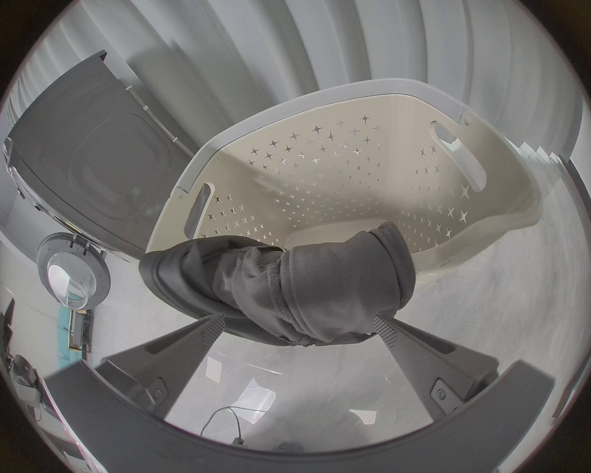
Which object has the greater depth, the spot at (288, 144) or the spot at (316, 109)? The spot at (288, 144) is the more distant one.
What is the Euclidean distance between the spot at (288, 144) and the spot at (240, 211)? Looks like 16.6 centimeters.
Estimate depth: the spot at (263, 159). I'd estimate 29.0 centimeters.
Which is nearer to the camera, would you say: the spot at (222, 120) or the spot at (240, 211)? The spot at (240, 211) is closer.
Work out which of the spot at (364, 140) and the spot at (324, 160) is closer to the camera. The spot at (364, 140) is the nearer one.
